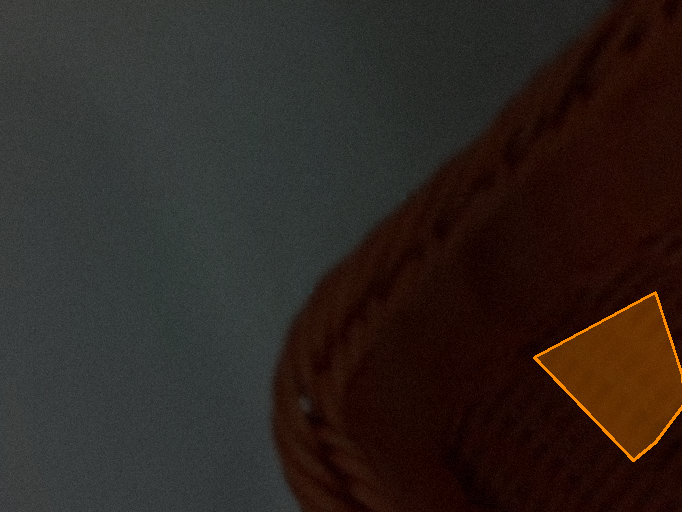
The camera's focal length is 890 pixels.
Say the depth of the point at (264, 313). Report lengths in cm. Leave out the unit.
25.7
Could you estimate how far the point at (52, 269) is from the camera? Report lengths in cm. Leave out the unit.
26.4
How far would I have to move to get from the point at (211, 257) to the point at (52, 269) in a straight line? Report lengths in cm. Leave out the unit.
4.8
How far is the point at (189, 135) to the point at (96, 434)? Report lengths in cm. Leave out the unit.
9.3
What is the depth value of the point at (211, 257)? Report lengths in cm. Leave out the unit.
26.2
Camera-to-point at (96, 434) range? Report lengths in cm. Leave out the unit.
25.3
